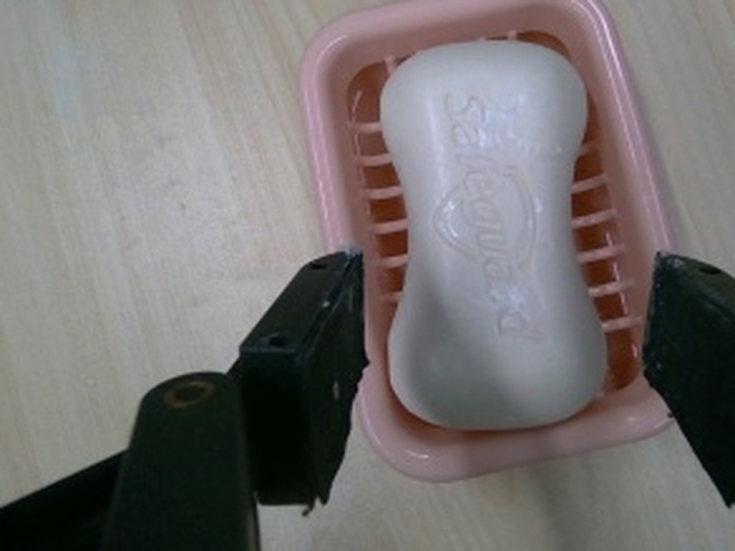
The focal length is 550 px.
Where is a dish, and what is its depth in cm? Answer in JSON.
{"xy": [331, 109], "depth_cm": 14.2}
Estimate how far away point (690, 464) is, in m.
0.160
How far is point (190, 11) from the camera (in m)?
0.181
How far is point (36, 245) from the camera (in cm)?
17.1
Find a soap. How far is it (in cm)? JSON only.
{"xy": [492, 237], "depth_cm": 11.9}
